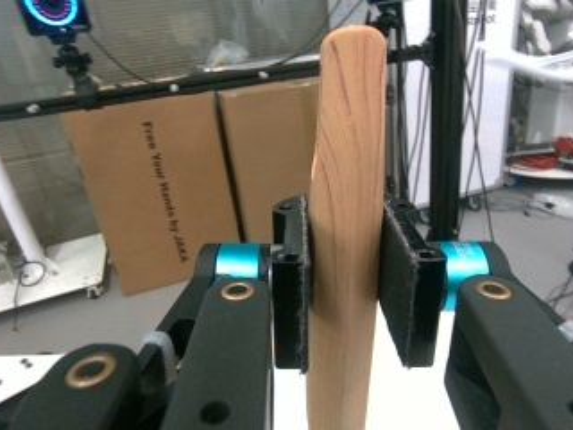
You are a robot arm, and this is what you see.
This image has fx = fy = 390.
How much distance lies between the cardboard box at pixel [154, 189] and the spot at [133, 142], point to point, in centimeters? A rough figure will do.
23 cm.

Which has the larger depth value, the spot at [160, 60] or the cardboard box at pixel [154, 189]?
The spot at [160, 60].

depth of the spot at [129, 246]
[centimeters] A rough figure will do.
188 cm.

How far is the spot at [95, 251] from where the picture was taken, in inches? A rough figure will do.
90 in.

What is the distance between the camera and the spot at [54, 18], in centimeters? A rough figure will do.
85 cm.

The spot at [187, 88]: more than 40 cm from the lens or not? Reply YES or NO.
YES.

